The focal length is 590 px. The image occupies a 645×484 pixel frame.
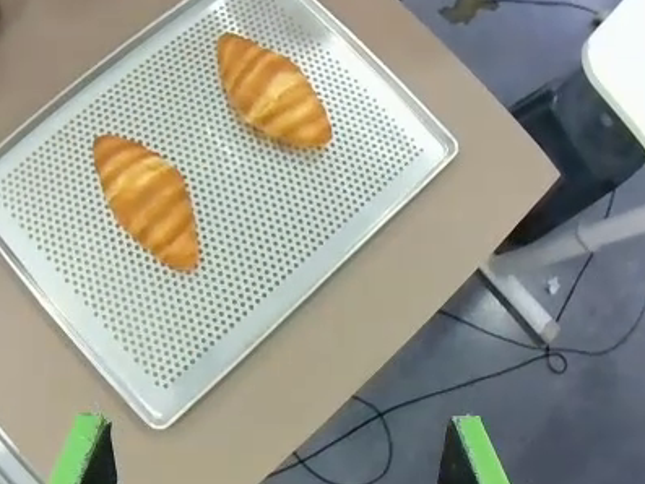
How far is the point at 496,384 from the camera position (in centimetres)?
151.2

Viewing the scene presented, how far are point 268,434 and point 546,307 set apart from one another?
126.1 cm

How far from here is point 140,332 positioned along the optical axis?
0.510 m

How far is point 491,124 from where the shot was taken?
620 millimetres

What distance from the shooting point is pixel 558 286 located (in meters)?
1.596

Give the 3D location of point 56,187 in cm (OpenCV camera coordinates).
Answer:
(-25.2, -5.3, 51.9)

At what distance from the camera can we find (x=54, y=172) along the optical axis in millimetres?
521

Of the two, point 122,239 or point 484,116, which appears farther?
point 484,116

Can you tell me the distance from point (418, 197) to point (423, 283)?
86 millimetres

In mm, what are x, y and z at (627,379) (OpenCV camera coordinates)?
(934, 407, 1596)

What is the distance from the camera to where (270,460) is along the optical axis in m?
0.512

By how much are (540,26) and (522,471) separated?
4.518ft

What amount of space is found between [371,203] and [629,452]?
1.494 metres

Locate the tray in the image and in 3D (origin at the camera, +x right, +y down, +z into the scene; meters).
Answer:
[345,239], at (0.022, -0.002, 0.560)

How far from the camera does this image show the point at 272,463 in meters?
0.511

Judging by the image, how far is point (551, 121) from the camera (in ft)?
3.993

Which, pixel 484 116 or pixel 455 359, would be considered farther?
pixel 455 359
